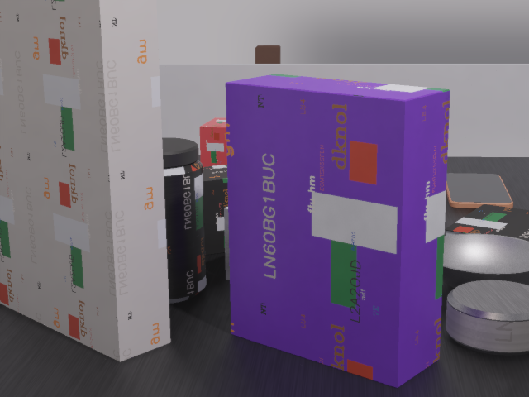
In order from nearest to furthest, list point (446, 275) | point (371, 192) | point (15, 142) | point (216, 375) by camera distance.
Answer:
point (371, 192)
point (216, 375)
point (15, 142)
point (446, 275)

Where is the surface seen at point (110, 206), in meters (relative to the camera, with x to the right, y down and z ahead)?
(-0.115, 0.006, 0.686)

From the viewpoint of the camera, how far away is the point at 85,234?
718 mm

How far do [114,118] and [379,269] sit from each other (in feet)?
0.73

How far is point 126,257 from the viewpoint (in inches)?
27.73

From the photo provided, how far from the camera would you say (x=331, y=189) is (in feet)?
2.20

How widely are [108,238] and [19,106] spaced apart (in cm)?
14.6

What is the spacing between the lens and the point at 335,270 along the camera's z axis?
0.68 meters

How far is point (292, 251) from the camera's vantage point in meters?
0.71

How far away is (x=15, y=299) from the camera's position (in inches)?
32.30

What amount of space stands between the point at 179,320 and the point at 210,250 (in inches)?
7.14

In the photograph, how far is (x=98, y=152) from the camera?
0.68 m

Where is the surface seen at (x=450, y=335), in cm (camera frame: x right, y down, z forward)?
(15.2, 11.2, 75.0)

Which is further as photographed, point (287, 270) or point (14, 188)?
point (14, 188)

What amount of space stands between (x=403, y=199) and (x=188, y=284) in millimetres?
274

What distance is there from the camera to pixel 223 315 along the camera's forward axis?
810mm

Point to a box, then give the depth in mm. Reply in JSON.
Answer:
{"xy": [338, 220], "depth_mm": 671}

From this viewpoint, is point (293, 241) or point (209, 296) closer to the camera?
point (293, 241)
